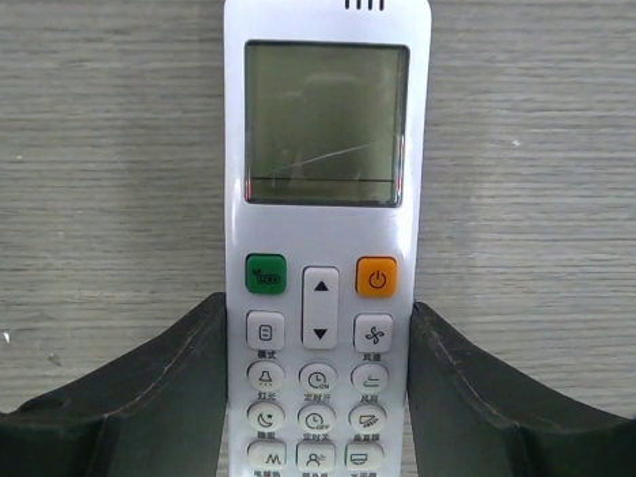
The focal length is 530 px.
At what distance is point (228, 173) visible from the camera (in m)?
0.123

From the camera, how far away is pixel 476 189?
154 millimetres

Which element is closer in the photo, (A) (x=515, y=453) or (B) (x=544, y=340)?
(A) (x=515, y=453)

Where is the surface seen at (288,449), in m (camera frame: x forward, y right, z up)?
(0.135, -0.007, -0.054)

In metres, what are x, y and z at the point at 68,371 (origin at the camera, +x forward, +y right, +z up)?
(0.161, -0.075, -0.040)

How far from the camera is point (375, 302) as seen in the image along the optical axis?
127 mm

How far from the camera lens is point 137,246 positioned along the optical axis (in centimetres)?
15.3

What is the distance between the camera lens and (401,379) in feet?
0.433

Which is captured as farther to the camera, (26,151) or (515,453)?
(26,151)

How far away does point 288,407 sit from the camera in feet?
0.435

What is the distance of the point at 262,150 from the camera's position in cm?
12.1

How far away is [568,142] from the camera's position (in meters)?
0.153

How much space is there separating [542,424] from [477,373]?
27 mm

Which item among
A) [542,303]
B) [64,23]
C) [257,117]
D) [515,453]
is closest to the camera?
[515,453]

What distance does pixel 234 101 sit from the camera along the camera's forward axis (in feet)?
0.391

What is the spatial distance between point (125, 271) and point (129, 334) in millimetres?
20

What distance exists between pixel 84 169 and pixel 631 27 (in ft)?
0.514

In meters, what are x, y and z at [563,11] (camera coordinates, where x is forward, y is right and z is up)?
(0.145, 0.067, 0.062)

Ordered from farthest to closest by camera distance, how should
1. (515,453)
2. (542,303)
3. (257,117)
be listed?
(542,303) > (257,117) > (515,453)

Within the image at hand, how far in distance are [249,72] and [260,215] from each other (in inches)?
1.24

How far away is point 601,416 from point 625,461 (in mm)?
31

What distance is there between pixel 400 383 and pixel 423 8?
8.8 centimetres
